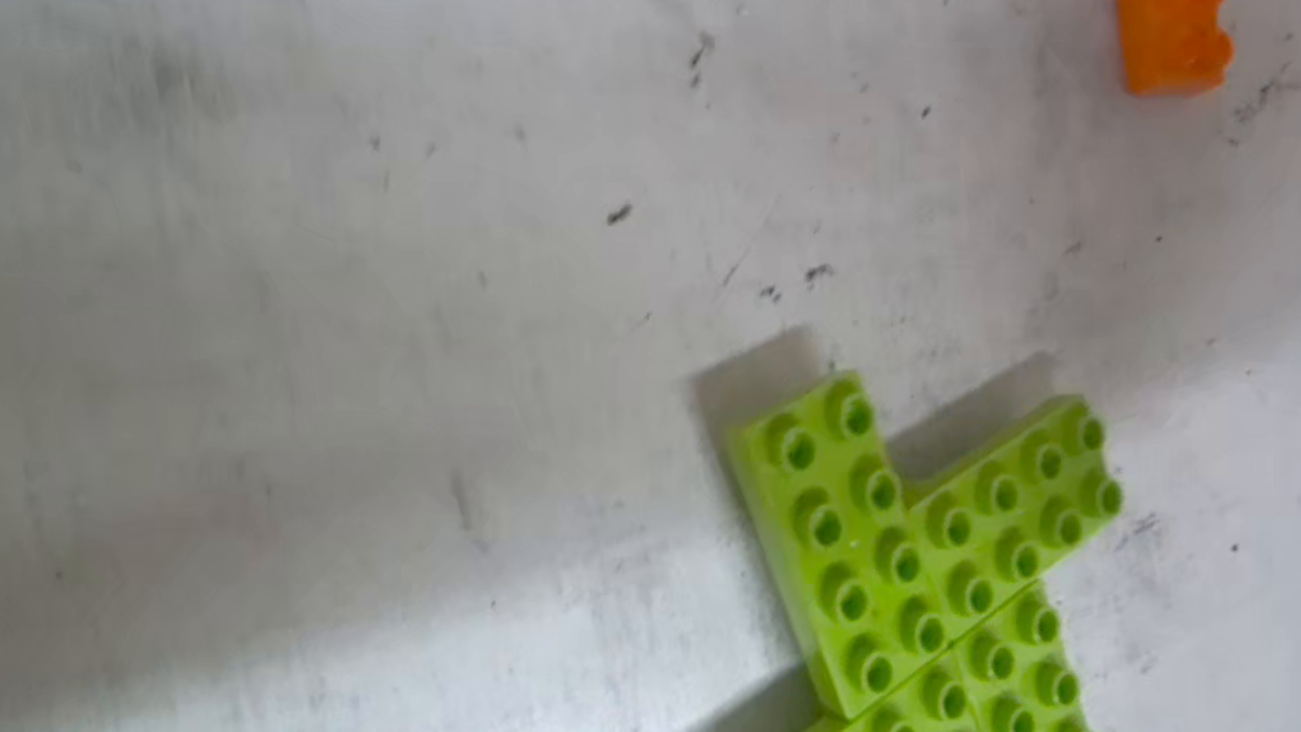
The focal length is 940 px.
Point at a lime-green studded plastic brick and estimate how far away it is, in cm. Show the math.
Pixel: (1013, 509)
Edges: (979, 454), (1053, 563)
Apparent size = √((1053 − 979)² + (563 − 454)²) = 132 px
Physical size ≈ 3.3 cm
Depth = focal length × physical size ÷ apparent size = 940 × 3.3 ÷ 132 = 23.5 cm
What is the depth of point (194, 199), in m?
0.155
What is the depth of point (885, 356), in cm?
22.5
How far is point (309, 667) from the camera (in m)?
0.164
